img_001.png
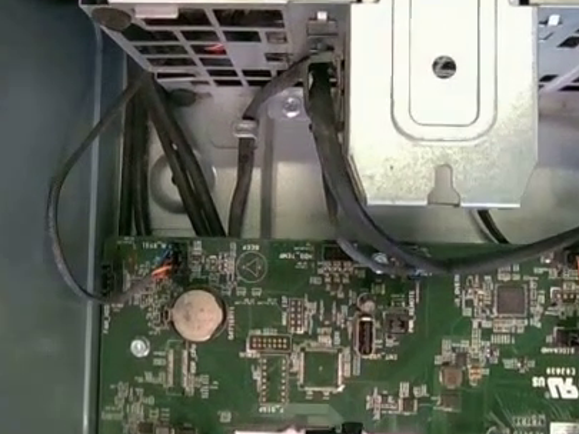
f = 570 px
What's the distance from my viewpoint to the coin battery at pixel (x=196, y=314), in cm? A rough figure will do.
22

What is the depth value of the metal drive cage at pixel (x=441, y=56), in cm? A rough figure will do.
14

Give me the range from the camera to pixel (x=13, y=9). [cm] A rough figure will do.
17

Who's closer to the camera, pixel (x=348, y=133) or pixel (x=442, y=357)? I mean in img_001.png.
pixel (x=348, y=133)

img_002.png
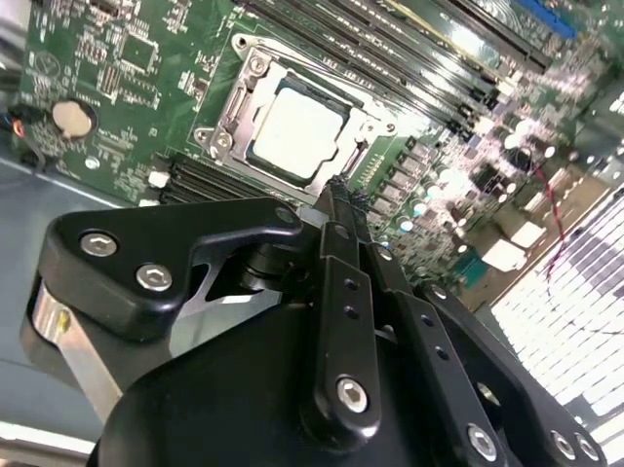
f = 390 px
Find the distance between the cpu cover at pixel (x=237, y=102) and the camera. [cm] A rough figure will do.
21

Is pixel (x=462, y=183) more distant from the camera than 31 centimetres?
No.

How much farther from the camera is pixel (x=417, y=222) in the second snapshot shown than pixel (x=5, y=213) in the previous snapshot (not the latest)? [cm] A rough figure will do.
10

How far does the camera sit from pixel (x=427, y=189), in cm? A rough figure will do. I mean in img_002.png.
24

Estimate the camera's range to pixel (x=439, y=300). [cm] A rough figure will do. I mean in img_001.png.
22

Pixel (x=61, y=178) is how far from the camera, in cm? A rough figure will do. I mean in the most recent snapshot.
23

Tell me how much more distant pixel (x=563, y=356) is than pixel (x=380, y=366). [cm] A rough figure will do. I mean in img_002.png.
12

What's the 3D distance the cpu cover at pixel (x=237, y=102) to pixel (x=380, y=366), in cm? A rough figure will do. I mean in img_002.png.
17

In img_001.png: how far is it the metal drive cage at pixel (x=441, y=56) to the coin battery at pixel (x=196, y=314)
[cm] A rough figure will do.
13

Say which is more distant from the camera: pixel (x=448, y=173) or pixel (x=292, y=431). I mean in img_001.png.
pixel (x=292, y=431)

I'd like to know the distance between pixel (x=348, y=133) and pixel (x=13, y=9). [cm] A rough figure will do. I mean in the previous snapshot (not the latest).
10

